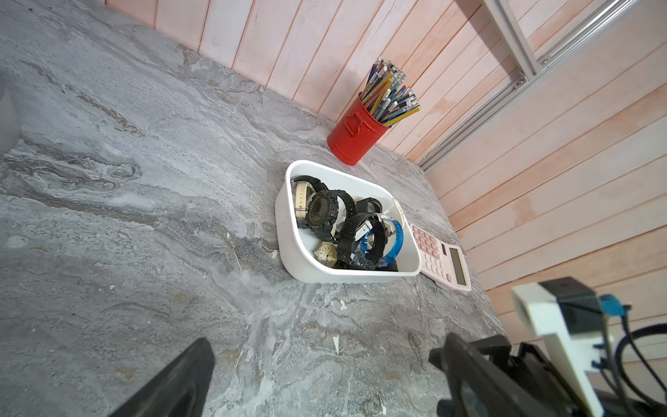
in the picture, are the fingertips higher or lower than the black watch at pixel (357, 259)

Lower.

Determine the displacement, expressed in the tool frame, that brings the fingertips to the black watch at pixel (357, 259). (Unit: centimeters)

right: 3.9; down: 10.1; forward: 18.5

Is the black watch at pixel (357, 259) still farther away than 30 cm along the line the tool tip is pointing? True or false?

False.

